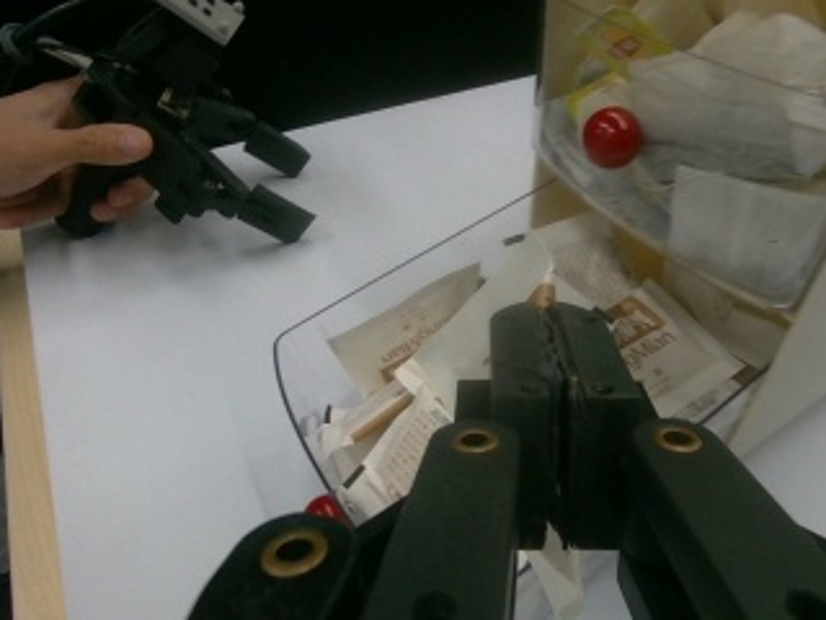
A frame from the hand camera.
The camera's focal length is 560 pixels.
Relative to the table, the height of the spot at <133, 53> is four inches.
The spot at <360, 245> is zero inches above the table.
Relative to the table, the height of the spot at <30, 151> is three inches.
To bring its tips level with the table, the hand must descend five inches.
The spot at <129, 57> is four inches above the table.
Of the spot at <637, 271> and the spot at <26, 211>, the spot at <637, 271> is higher.
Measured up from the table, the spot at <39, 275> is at zero inches.
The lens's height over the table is eight inches.
